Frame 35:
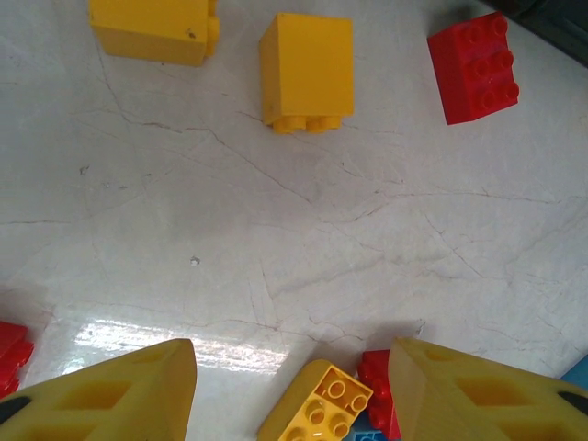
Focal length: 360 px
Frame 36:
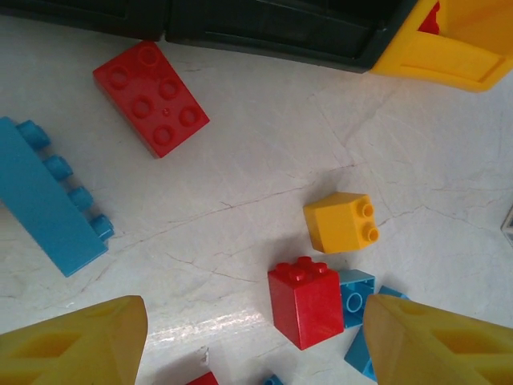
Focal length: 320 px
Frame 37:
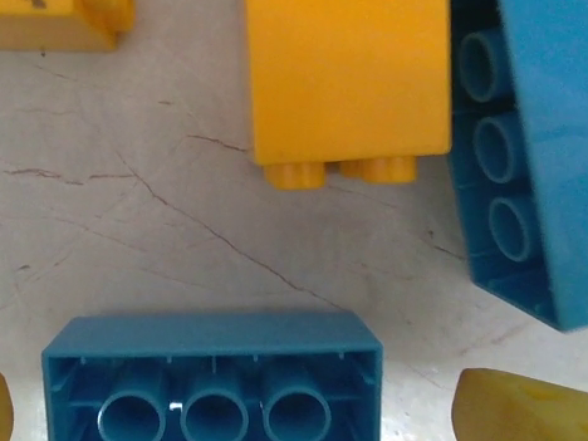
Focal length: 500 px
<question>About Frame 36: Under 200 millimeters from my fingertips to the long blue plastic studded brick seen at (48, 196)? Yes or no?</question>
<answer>yes</answer>
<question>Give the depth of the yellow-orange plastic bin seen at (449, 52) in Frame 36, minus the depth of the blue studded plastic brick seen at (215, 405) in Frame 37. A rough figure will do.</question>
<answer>97 millimeters</answer>
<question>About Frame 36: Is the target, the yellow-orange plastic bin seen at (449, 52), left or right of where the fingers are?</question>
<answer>right</answer>
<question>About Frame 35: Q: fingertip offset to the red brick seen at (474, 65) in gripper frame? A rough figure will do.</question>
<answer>right by 91 millimeters, then up by 65 millimeters, then forward by 124 millimeters</answer>
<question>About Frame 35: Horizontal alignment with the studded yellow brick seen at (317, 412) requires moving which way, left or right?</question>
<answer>right</answer>
